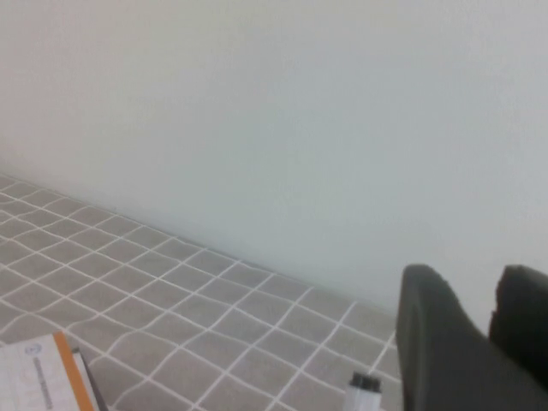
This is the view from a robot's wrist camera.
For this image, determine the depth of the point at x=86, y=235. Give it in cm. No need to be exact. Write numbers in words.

sixty-two centimetres

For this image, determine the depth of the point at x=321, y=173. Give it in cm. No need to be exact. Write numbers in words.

fifty-one centimetres

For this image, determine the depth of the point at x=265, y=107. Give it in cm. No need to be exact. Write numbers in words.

fifty-one centimetres

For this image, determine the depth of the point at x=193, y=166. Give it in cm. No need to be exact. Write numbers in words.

fifty-nine centimetres

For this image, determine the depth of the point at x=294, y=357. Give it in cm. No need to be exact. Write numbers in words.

forty-five centimetres

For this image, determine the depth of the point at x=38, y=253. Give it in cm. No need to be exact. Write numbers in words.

fifty-eight centimetres

